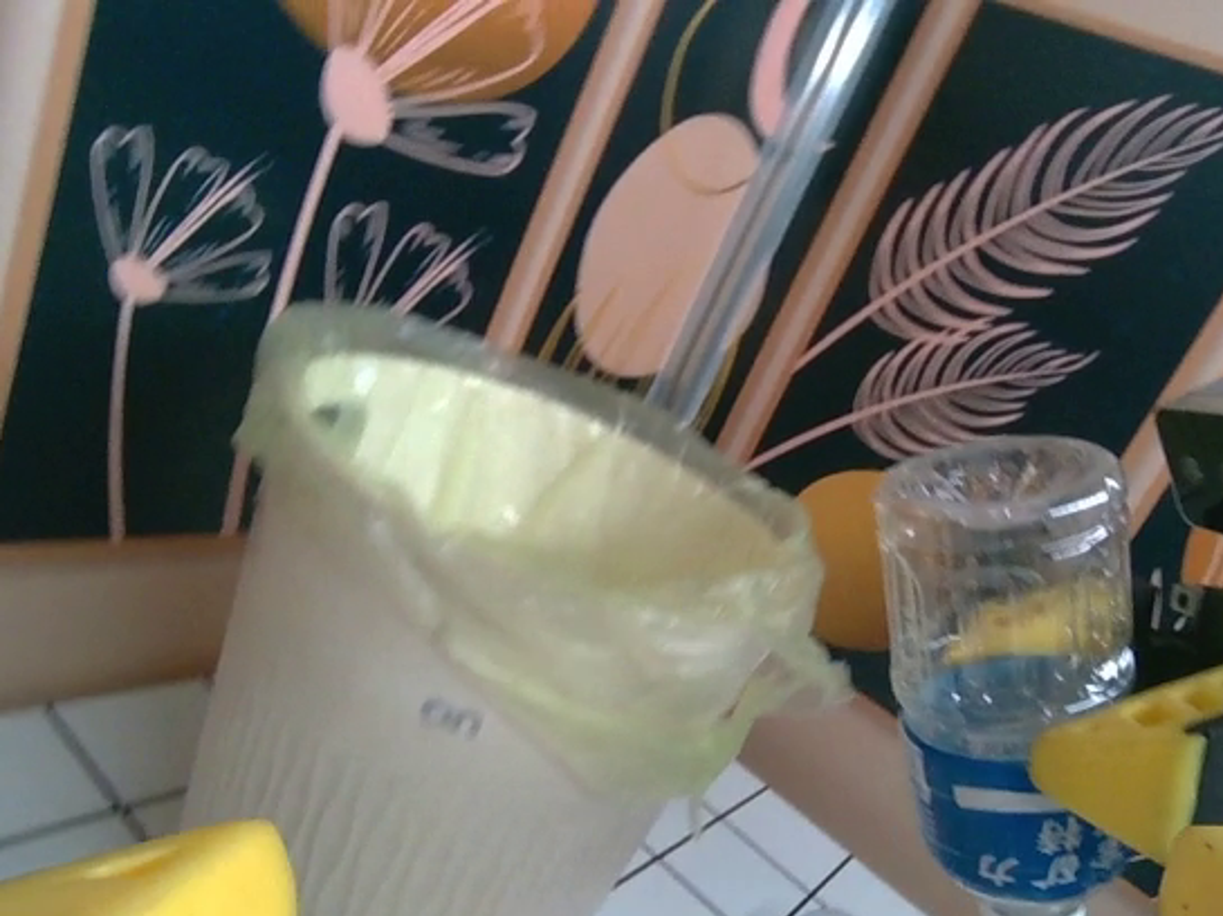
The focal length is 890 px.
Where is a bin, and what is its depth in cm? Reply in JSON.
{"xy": [405, 764], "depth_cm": 34.9}
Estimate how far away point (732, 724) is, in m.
0.398
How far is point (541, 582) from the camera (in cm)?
31.3
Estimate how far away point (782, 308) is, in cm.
88.8
